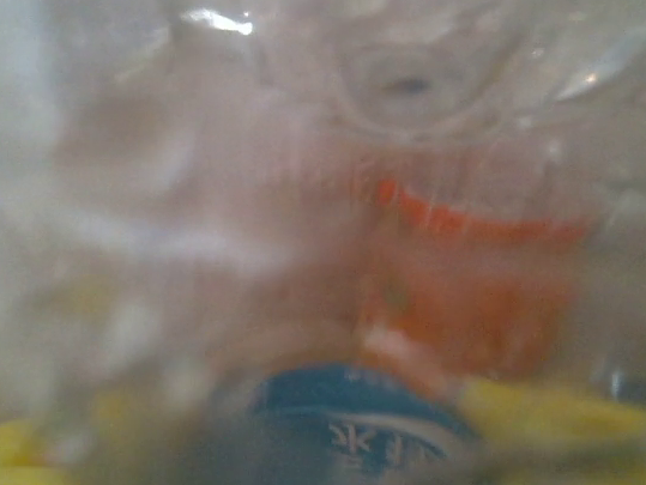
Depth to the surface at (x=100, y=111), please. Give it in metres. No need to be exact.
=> 0.18 m
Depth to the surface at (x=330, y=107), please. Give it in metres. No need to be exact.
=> 0.18 m
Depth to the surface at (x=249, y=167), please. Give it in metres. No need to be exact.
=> 0.17 m
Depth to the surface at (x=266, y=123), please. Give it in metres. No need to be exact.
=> 0.17 m
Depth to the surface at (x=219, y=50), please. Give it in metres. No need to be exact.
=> 0.19 m
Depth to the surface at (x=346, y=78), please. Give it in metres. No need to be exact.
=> 0.18 m
